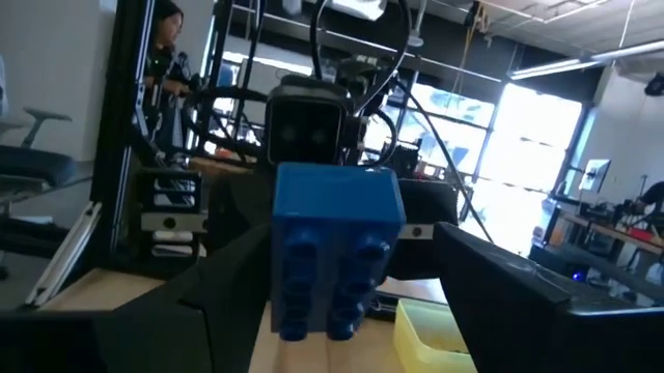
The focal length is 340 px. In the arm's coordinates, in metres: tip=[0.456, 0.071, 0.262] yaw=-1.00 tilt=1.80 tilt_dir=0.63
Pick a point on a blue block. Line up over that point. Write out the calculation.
Blue block: pixel (337, 211)
Going straight down, the gripper lands at: (342, 315)
Offset right in the image ≈ -0.011 m
Offset up in the image ≈ -0.021 m, after correcting for the viewing angle (in raw pixels, the point is above the landing spot)
Image right, in the arm's axes = (cos(yaw), sin(yaw)) = (cos(-1.00), sin(-1.00)) = (0.540, -0.841)
Image up, in the arm's axes = (-sin(yaw), cos(yaw)) = (0.841, 0.540)
Move = offset right × image right + offset up × image up = -0.011 × (0.540, -0.841) + (-0.021) × (0.841, 0.540) = (-0.024, -0.002) m
New position = tip + move = (0.456, 0.071) + (-0.024, -0.002) = (0.432, 0.069) m
Length of the move = √((-0.024)² + (-0.002)²) = 0.024 m
Lined up already (within 0.02 m)? 0.024 ≥ 0.02, so no
